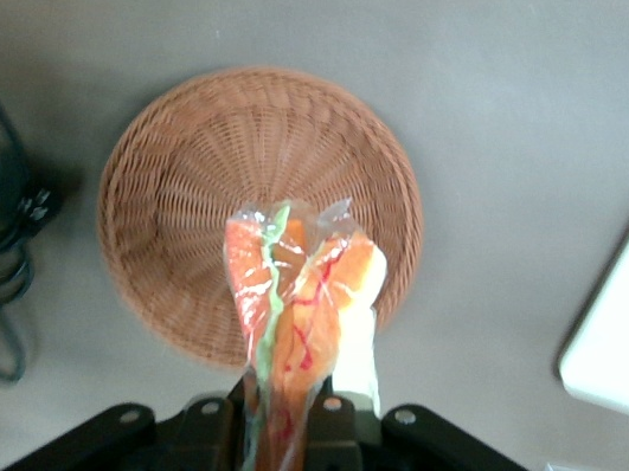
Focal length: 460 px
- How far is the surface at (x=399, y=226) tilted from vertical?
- Approximately 31°.
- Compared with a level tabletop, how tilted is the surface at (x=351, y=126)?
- Approximately 62°.
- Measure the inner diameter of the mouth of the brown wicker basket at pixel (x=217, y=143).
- Approximately 26.7 cm.
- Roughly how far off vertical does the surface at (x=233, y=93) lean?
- Approximately 36°.
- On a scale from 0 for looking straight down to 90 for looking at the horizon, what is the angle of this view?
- Approximately 20°.
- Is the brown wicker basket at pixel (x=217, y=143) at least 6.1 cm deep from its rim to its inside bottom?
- No.
